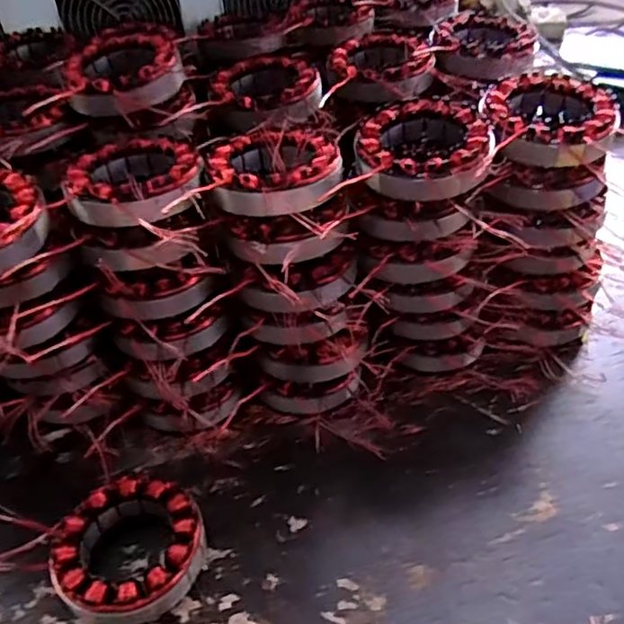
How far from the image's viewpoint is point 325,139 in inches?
16.43

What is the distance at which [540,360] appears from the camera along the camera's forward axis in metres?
0.489

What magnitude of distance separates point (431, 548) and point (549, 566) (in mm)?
70

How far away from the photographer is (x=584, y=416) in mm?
459

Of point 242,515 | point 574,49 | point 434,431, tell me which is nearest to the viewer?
point 242,515

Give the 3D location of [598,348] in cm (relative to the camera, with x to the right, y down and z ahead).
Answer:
(23.3, 3.0, 50.5)

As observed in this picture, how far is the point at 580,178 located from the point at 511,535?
0.783 feet

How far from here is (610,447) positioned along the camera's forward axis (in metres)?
0.436

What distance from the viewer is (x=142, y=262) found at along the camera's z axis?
0.381 metres

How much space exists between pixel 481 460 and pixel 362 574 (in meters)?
0.119

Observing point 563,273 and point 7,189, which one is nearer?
point 7,189

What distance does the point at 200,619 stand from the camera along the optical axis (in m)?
0.361

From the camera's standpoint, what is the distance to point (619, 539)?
1.258ft

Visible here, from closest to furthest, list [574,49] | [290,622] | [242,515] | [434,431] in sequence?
1. [290,622]
2. [242,515]
3. [434,431]
4. [574,49]

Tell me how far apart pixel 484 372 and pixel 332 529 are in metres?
0.177

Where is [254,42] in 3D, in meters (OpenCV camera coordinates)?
(-0.054, -0.250, 0.576)

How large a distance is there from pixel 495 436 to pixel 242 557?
0.649 ft

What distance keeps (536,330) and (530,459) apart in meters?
0.107

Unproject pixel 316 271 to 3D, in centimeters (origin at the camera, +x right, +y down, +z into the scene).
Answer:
(0.3, -2.6, 40.2)

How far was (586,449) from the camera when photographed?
0.438m

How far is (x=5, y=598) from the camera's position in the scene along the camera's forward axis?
1.235 feet

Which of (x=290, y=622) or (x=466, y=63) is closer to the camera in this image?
(x=290, y=622)

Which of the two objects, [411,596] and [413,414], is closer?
[411,596]
